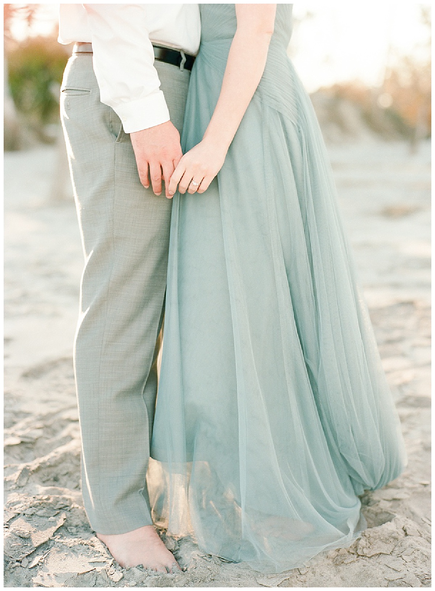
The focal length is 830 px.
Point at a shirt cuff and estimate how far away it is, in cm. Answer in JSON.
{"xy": [143, 113], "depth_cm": 164.3}
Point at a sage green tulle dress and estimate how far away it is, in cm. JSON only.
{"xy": [264, 335], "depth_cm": 178.0}
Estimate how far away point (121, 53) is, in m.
1.614
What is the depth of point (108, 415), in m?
1.770
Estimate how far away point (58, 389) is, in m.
2.510
